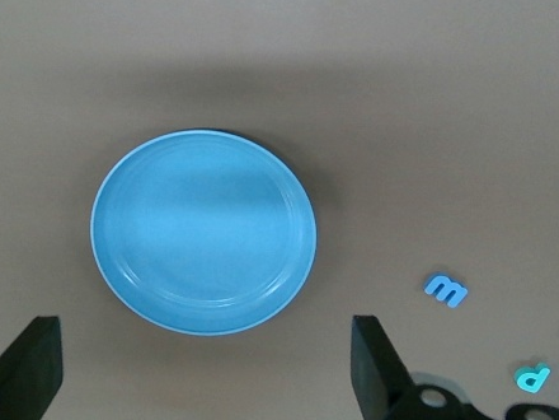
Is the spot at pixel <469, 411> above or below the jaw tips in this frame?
below
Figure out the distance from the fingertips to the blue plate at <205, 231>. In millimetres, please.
286 mm
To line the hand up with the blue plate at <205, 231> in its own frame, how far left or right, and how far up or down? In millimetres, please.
21 mm to the left, 45 mm down
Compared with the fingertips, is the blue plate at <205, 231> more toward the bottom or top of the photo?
top
